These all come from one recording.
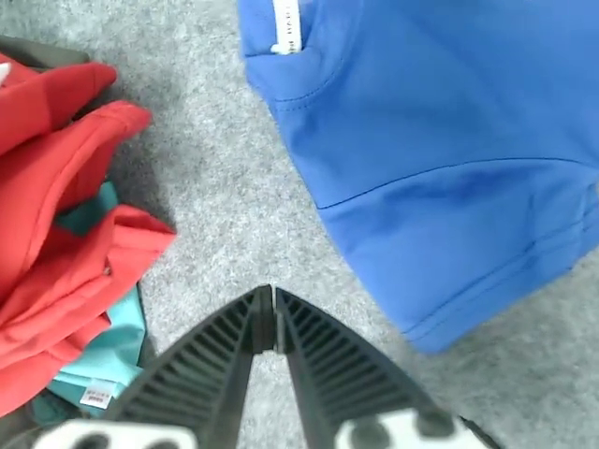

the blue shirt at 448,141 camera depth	0.22 meters.
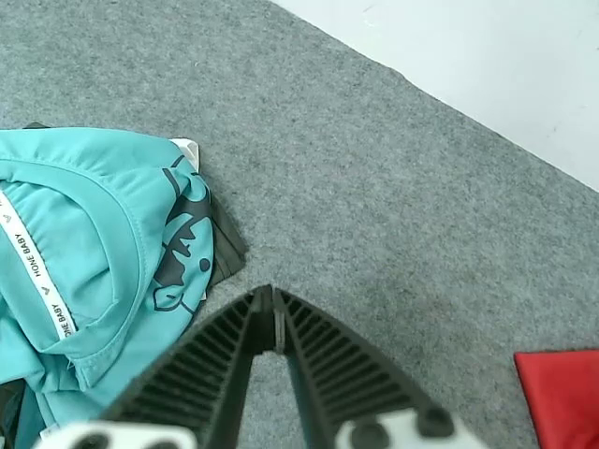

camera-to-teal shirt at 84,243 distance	0.26 meters.
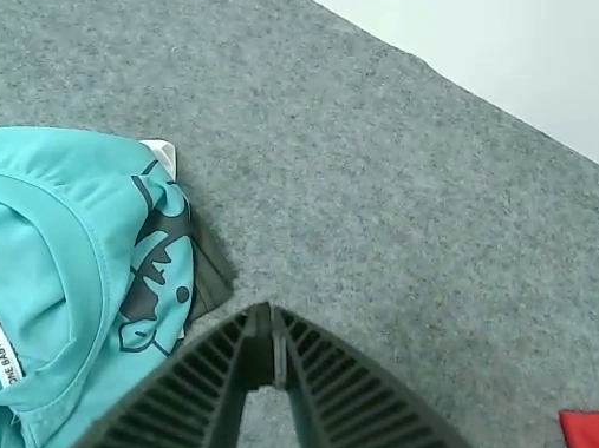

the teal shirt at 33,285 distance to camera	0.27 meters.
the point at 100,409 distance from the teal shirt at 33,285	0.08 meters.
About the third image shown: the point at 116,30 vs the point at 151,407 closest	The point at 151,407.
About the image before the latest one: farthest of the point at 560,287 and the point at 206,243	The point at 560,287.
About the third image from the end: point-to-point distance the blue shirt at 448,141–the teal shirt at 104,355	0.21 meters.
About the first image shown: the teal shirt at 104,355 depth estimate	0.23 meters.
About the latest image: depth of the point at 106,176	0.31 meters.
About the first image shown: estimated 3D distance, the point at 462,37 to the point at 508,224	0.10 meters.
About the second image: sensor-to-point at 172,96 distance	0.40 meters.
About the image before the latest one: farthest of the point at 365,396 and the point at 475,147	The point at 475,147.
